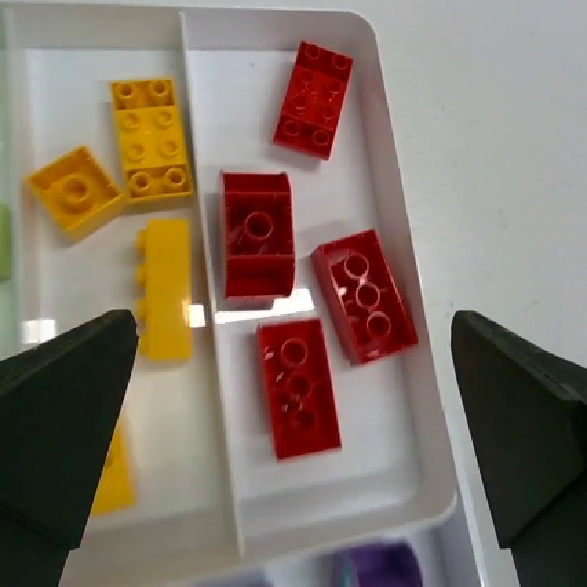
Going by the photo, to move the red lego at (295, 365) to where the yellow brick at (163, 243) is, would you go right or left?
Left
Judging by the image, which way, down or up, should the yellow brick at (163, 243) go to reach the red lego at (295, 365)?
Down
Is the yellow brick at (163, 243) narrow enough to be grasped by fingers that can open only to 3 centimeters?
Yes
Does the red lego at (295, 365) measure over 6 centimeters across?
No
